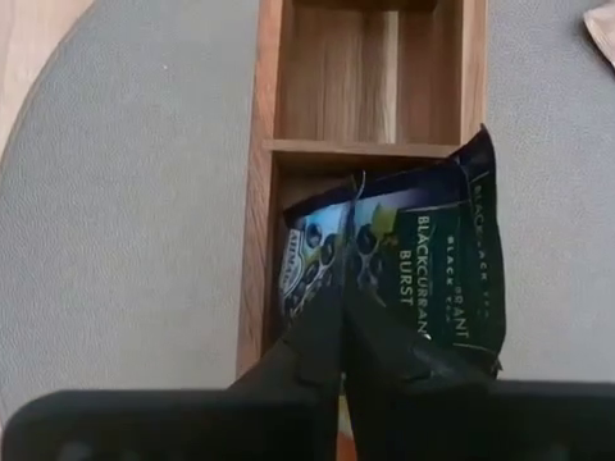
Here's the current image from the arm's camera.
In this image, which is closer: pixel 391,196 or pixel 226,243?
It's pixel 391,196.
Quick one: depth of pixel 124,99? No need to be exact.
195 millimetres or so.
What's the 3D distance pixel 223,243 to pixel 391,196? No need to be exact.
Around 84 millimetres.
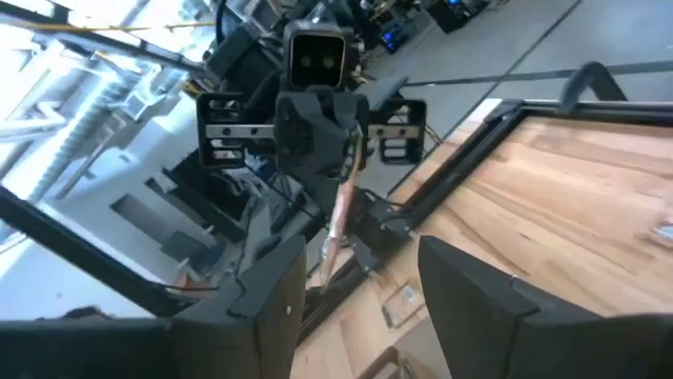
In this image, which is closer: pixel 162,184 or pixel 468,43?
It's pixel 468,43.
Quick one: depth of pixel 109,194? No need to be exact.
4828 millimetres or so.
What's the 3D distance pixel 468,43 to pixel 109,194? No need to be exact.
Around 5195 millimetres.
